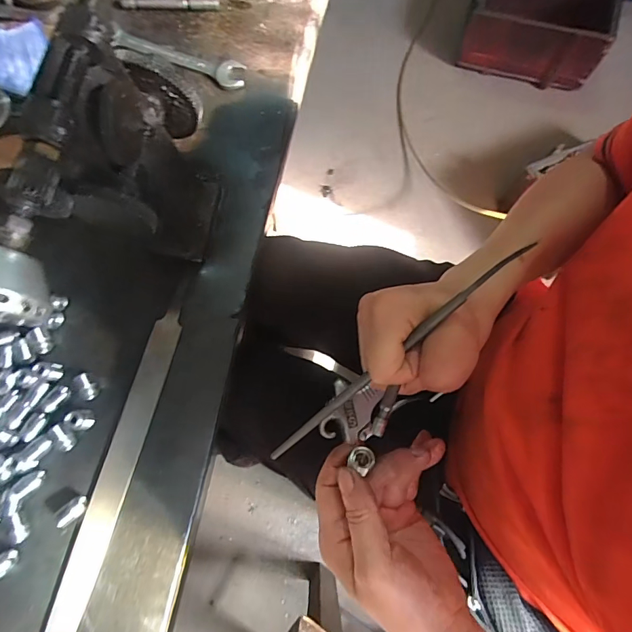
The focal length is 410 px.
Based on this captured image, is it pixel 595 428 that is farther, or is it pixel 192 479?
pixel 192 479

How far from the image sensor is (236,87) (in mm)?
437

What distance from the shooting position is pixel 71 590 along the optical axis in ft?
1.005

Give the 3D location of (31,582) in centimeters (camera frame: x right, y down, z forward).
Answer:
(-21.3, 20.0, 30.7)

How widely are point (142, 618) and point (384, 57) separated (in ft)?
5.158

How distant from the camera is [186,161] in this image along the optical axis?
1.314 feet

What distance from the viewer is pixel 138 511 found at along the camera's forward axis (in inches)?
12.72

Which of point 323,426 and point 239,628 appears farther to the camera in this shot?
point 239,628

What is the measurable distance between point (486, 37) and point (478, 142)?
0.255m

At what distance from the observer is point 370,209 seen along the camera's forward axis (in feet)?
3.485

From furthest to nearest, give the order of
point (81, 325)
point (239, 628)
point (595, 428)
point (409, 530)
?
point (239, 628) → point (81, 325) → point (409, 530) → point (595, 428)

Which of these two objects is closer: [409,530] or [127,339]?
[409,530]

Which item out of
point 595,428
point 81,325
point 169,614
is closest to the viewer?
point 595,428

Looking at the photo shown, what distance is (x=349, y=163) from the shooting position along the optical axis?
1101mm

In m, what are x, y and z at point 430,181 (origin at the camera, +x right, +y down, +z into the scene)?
(0.296, -0.349, 1.062)

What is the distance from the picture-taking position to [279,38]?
1.511 ft

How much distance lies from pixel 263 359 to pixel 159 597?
0.224 m

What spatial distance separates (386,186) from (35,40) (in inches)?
32.16

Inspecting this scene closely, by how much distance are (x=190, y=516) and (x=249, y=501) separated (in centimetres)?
58.8

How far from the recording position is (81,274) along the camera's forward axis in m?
0.370

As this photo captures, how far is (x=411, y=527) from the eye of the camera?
0.276 metres

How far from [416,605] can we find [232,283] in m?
0.278

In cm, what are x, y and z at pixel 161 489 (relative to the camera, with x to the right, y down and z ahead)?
(-12.4, 13.9, 32.8)
